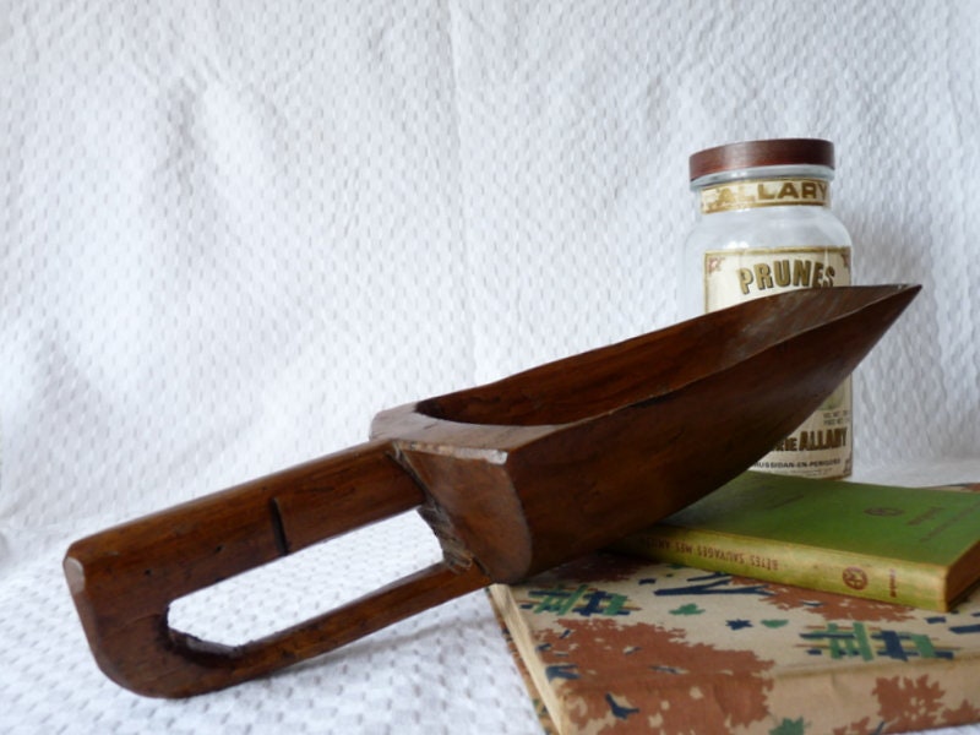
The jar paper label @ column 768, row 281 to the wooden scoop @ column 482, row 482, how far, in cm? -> ~29 centimetres
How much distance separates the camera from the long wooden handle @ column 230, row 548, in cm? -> ~64 centimetres
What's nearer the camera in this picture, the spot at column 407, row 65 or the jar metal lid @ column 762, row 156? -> The jar metal lid @ column 762, row 156
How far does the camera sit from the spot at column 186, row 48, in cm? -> ~104 centimetres
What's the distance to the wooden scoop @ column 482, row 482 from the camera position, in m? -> ~0.65 metres
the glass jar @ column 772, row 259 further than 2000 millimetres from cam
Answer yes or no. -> No
